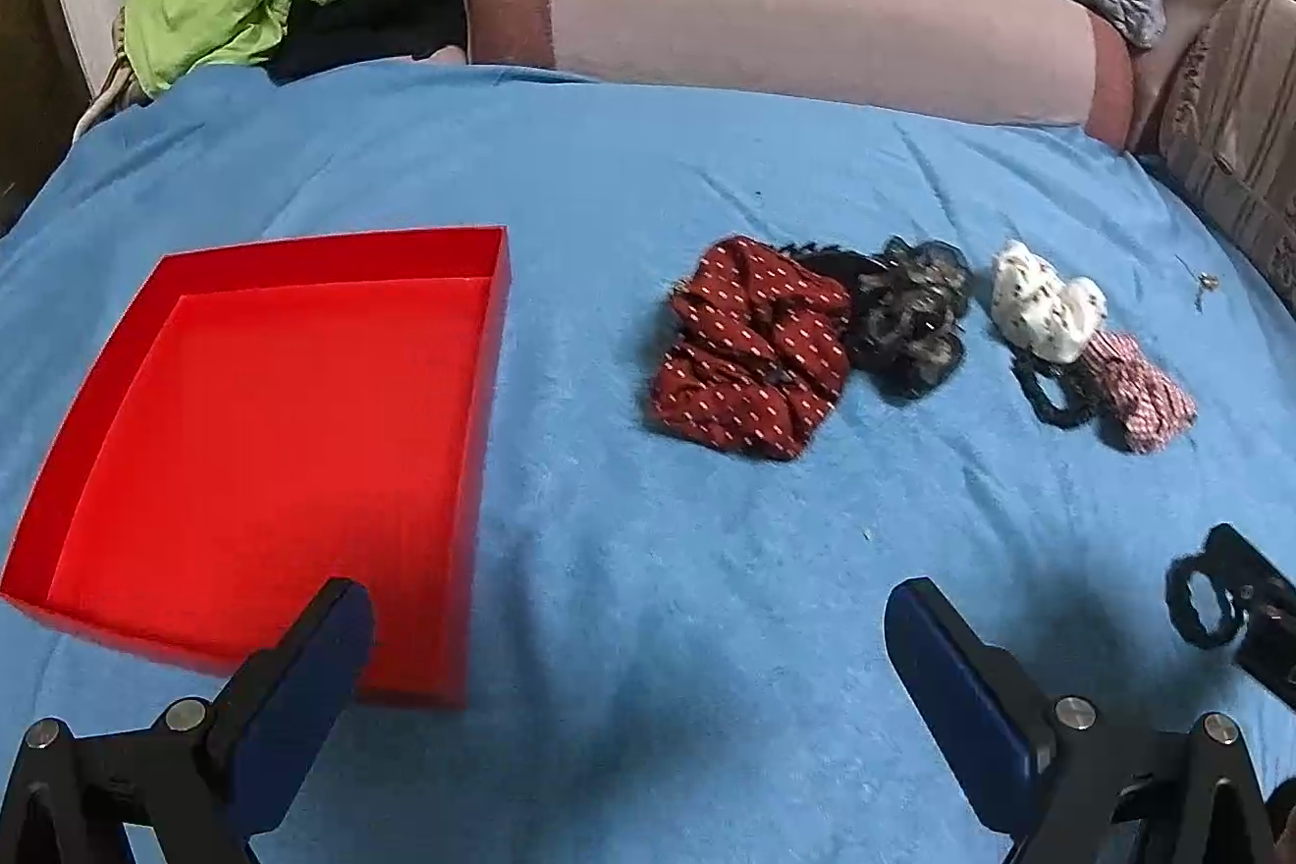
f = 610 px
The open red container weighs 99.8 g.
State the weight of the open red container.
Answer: The open red container weighs 99.8 g.
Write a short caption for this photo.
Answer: A gripper reaches over a blue cloth with a red tray and a group of hair scrunchies.
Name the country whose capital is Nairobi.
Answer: Nairobi is the capital of Kenya.
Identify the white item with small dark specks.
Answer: It is a fabric hair scrunchie.
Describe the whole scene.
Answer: A blue cloth covers a soft surface, with an empty red tray on the left and several hair scrunchies in different colours on the right. Two gripper fingers with dark blue pads reach in from the bottom edge. Cushions and some clothing, including a bright green piece, lie at the back.
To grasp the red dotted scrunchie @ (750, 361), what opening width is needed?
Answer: 3.0 in
